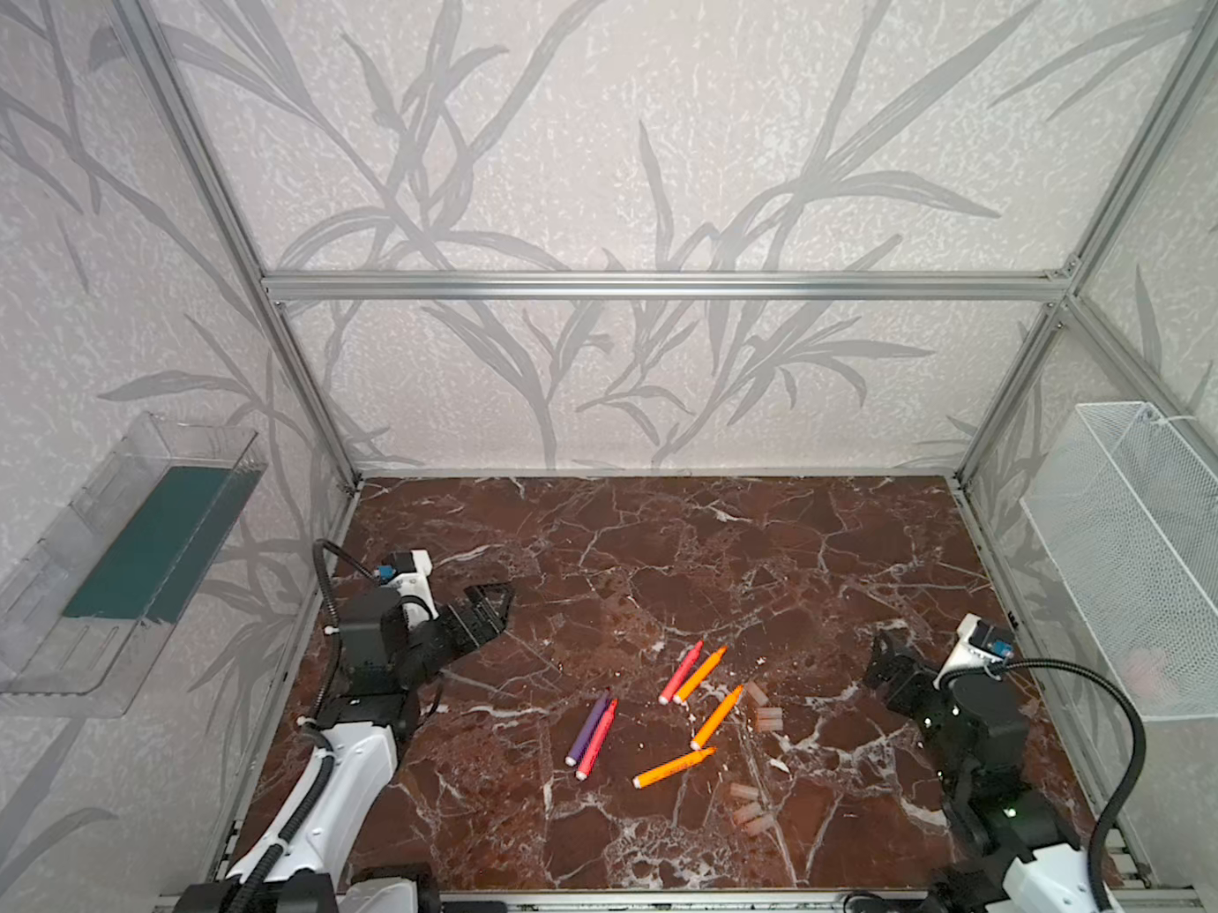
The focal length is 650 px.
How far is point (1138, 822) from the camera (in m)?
0.87
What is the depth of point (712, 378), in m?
1.13
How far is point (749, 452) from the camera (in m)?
1.26
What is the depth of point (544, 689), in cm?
96.1
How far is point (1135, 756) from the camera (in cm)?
60.4
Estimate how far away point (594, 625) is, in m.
1.03
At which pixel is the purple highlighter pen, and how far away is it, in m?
(597, 708), 0.934 m
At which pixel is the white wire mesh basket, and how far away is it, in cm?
(1176, 622), 78.5 cm
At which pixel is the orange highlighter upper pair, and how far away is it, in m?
(681, 696), 0.941 m
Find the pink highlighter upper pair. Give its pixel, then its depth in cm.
(698, 647), 99.9 cm
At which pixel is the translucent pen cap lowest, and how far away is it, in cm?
(750, 814), 84.1 cm
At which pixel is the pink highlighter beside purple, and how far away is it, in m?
(608, 722), 0.916 m
